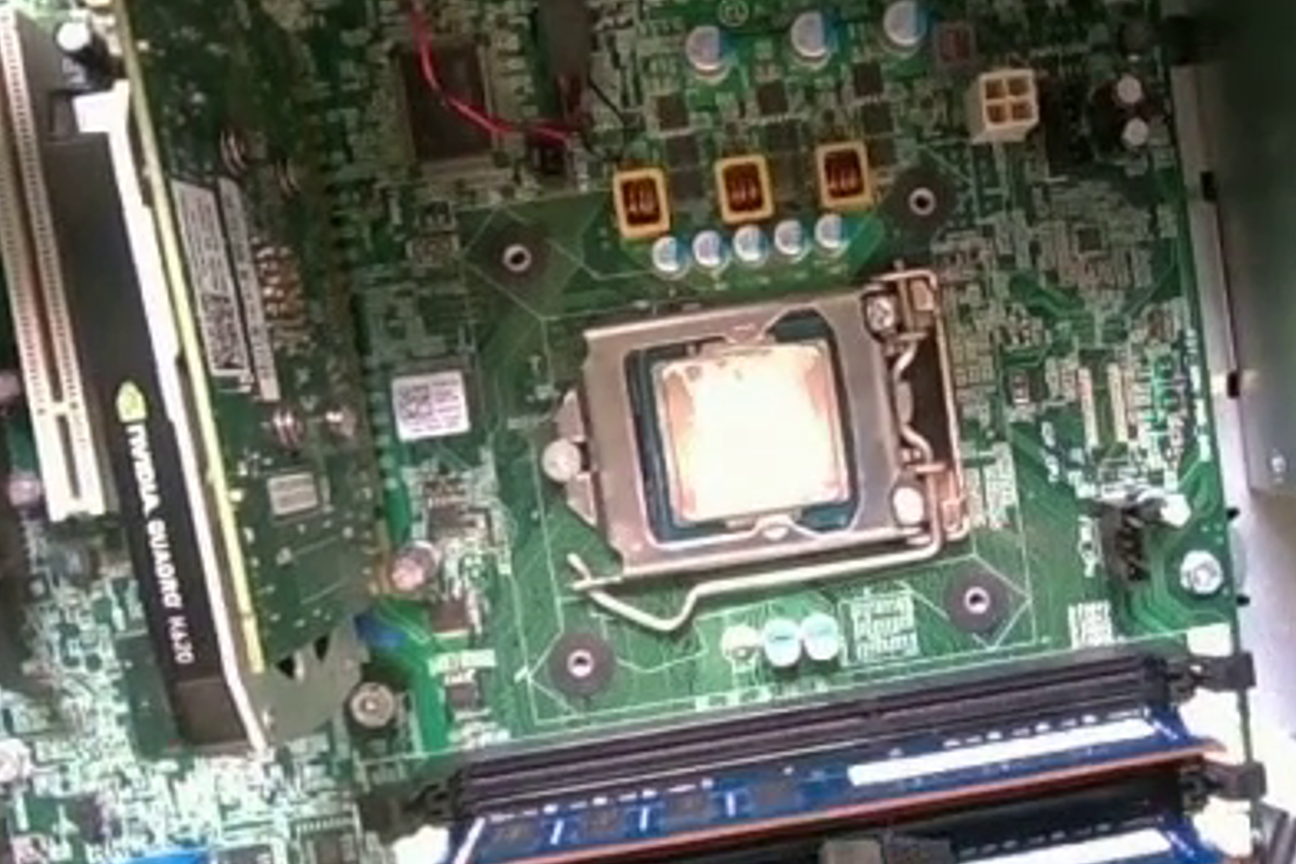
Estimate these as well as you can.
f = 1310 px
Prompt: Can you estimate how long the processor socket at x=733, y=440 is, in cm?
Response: 7.4 cm

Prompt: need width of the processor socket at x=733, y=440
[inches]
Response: 1.9 in

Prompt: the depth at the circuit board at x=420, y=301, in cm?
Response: 23.7 cm

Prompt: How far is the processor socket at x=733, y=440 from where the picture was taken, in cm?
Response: 23.6 cm

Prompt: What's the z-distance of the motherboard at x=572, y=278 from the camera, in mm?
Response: 237 mm

